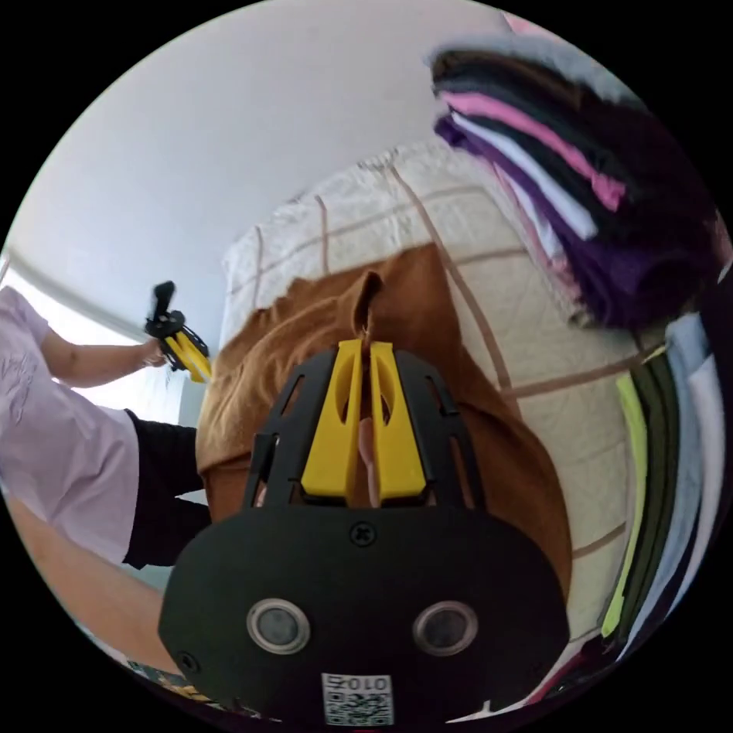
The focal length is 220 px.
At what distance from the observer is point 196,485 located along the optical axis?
44.7 centimetres

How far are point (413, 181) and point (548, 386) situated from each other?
0.506 metres

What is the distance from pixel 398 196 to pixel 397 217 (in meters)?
0.089

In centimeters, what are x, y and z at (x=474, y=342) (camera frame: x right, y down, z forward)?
(12.9, -3.0, 24.0)

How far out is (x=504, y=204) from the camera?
0.259 m

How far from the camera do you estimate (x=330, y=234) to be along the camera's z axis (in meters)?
0.440

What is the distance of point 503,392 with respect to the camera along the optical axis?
0.684 ft

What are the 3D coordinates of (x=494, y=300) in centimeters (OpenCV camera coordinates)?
(16.6, -8.7, 24.6)

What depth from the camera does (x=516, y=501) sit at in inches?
5.95

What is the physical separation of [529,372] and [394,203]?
0.423 metres

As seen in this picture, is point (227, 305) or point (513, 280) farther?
point (227, 305)

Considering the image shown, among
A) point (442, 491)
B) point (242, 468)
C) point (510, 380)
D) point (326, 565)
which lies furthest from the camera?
point (242, 468)

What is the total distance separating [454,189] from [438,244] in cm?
18.1

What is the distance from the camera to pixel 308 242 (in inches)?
18.28

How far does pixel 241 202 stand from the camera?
1.568ft

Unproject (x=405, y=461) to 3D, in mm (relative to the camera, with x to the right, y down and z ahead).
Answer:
(13, 31, 66)

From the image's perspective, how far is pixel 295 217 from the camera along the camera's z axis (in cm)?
52.6

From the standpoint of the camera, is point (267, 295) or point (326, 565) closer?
point (326, 565)

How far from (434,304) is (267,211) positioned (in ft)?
2.054

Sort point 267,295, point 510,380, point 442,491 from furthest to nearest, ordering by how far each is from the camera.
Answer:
point 267,295
point 510,380
point 442,491

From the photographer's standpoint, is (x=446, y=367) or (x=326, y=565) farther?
(x=446, y=367)

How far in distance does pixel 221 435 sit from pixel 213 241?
2.192 ft

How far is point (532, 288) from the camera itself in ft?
0.751
